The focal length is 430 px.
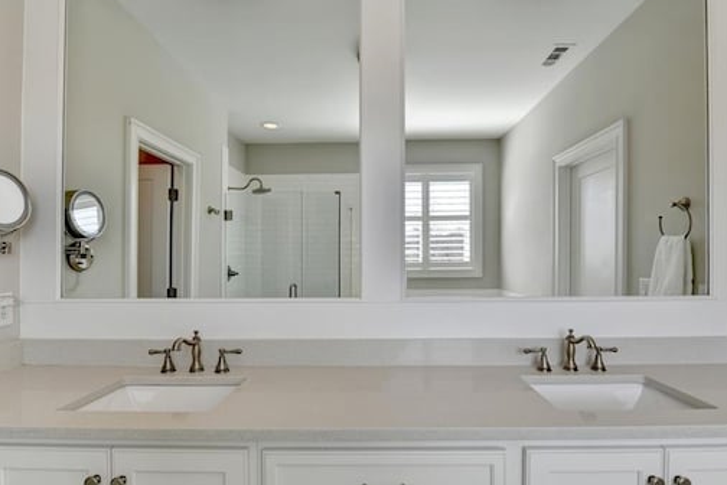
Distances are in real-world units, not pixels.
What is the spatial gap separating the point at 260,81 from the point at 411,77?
0.58m

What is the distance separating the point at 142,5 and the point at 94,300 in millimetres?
1128

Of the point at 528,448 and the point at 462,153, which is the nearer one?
the point at 528,448

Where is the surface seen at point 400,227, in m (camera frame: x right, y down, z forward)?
(0.14, -0.05, 1.58)

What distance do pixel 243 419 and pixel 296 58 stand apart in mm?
1289

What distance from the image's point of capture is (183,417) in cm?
105

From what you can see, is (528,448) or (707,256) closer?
(528,448)

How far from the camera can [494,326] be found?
1532 millimetres

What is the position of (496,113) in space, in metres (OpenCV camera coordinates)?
(0.51, -0.49, 1.62)

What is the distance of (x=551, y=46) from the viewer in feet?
5.25

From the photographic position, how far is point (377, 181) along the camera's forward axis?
1.59m

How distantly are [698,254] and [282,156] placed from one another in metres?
1.60

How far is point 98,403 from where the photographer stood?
134cm

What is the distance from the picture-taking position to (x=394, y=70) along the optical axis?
1.59 metres

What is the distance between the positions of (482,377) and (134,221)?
1.41 meters

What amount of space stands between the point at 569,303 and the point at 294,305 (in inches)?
39.7

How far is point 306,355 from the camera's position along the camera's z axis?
5.08 ft

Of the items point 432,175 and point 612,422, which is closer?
point 612,422

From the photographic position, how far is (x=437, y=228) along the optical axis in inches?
62.7

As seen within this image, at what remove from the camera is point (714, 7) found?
1547mm

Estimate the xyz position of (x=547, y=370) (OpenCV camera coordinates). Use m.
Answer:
(0.63, 0.44, 1.41)
